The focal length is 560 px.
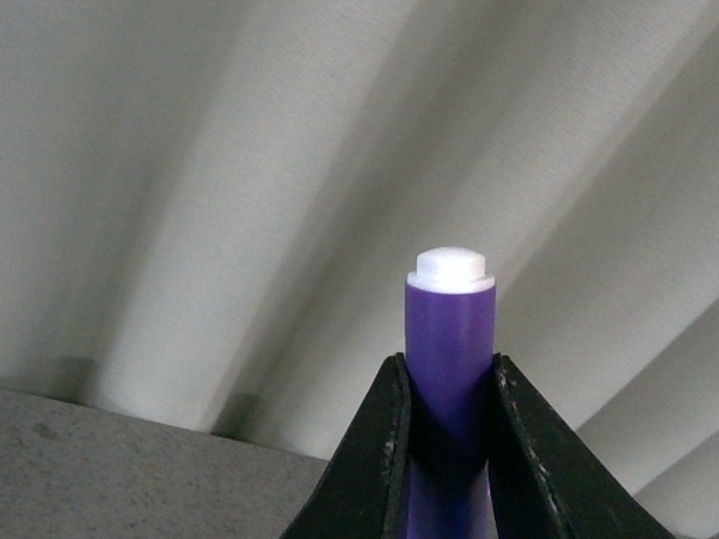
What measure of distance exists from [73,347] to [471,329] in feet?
1.316

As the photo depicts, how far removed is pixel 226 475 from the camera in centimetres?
42.4

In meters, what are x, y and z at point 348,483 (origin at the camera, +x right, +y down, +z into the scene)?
(-0.001, 0.026, 0.068)

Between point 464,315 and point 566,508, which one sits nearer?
point 566,508

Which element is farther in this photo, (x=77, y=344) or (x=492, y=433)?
(x=77, y=344)

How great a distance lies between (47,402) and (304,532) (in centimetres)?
40.6

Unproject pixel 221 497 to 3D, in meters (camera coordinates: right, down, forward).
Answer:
(-0.098, 0.163, 0.406)

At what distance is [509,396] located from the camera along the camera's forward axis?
0.084m

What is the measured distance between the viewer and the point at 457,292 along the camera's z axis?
0.086 meters

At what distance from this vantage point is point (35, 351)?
403 millimetres

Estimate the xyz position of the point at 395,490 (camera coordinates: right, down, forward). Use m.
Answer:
(0.004, 0.026, 0.067)

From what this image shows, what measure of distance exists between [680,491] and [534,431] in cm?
62.8

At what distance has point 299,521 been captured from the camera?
64 millimetres

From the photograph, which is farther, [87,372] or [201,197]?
[87,372]

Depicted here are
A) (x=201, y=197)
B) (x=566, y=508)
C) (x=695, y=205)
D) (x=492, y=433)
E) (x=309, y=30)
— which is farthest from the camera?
(x=695, y=205)

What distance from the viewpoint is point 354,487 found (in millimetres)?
67

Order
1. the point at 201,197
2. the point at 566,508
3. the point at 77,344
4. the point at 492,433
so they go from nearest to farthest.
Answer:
the point at 566,508
the point at 492,433
the point at 201,197
the point at 77,344

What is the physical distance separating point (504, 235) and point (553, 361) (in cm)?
15.7

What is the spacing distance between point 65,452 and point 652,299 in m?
0.421

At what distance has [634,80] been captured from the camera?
0.286 meters

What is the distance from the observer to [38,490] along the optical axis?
0.354m

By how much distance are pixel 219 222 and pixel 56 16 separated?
0.128 metres

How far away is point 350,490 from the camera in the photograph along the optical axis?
0.220ft
